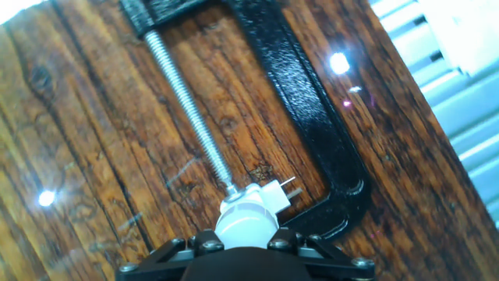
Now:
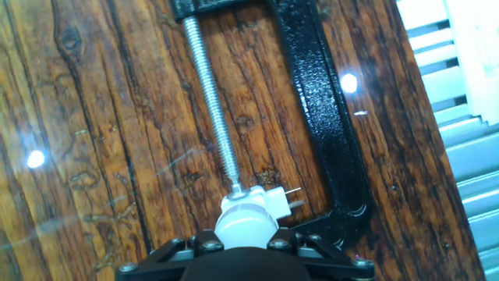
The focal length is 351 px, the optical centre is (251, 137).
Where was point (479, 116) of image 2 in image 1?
[458, 68]
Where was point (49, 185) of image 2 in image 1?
[49, 223]
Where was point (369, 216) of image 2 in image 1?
[369, 191]
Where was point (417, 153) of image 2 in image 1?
[404, 118]
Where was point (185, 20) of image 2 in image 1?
[147, 35]
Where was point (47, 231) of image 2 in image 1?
[56, 267]
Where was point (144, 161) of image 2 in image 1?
[137, 182]
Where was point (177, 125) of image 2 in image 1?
[161, 140]
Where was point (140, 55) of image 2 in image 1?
[112, 79]
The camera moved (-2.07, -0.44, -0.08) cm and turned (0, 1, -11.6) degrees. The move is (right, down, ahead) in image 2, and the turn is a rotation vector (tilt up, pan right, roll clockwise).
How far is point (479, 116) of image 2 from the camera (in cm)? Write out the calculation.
In image 1: (458, 68)
Lens distortion: small
With the camera's turn undone = (458, 68) rotated by (0, -1, 11.6) degrees = (459, 111)
Shift in x = 459 - 479 = -20 px
Pixels from centre = 459 - 251 = 208 px
Depth = (focal length * move right - pixels from centre * move ahead) / shift = (351 * (-2.07) - 208 * (-0.08)) / (-20) = (-726.57 - (-16.64)) / (-20) = -709.93 / (-20) = 35.5 cm
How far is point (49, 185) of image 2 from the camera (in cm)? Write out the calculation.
In image 1: (49, 223)
Lens distortion: small
With the camera's turn undone = (49, 223) rotated by (0, -1, 11.6) degrees = (27, 180)
Shift in x = 27 - 49 = -22 px
Pixels from centre = 27 - 251 = -224 px
Depth = (focal length * move right - pixels from centre * move ahead) / shift = (351 * (-2.07) - (-224) * (-0.08)) / (-22) = (-726.57 - 17.92) / (-22) = -744.49 / (-22) = 33.8 cm
